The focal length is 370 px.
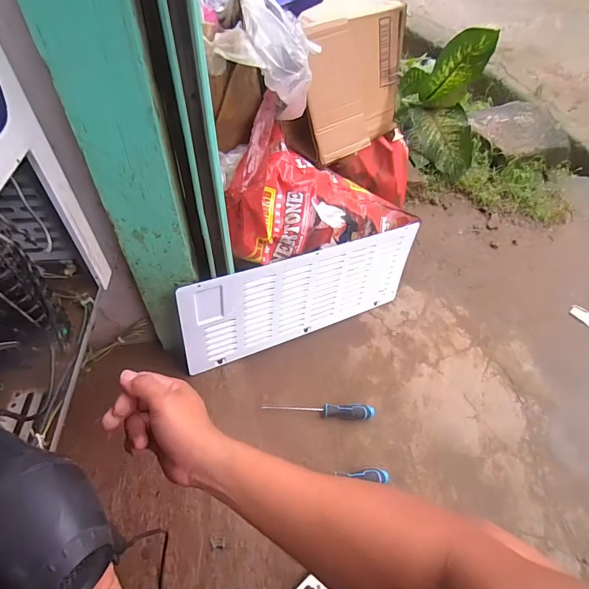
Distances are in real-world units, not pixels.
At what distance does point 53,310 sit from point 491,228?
137.3 cm

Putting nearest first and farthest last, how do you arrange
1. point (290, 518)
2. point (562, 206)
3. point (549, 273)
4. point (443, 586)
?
point (443, 586), point (290, 518), point (549, 273), point (562, 206)

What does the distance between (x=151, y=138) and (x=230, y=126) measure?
23.1cm

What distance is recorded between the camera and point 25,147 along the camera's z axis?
1.372 ft

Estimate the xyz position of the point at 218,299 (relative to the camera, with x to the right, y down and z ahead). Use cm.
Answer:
(-15.3, 1.0, 74.4)

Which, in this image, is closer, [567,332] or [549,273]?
[567,332]

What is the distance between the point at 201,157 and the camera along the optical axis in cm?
53.7

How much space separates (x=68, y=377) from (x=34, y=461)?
25.1 centimetres

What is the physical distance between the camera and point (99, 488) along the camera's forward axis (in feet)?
2.283

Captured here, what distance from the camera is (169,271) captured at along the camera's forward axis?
2.235 ft

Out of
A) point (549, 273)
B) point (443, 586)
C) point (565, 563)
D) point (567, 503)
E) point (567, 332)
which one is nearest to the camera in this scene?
point (443, 586)

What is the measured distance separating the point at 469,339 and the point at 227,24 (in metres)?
0.924

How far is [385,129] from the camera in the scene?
1.075 metres

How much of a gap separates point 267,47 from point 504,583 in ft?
2.387

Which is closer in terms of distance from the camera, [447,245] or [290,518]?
[290,518]

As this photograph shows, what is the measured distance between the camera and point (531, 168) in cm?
153.7

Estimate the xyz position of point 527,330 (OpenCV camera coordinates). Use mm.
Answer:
(666, 103, 1065)

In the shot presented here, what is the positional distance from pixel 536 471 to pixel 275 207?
2.669 ft

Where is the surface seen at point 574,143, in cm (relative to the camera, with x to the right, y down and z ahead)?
(156.1, -84.1, 207.8)

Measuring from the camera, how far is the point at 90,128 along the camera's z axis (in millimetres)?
473

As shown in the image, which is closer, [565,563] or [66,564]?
[66,564]

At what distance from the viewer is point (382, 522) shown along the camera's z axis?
306 millimetres

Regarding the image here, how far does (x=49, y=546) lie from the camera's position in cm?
24.3
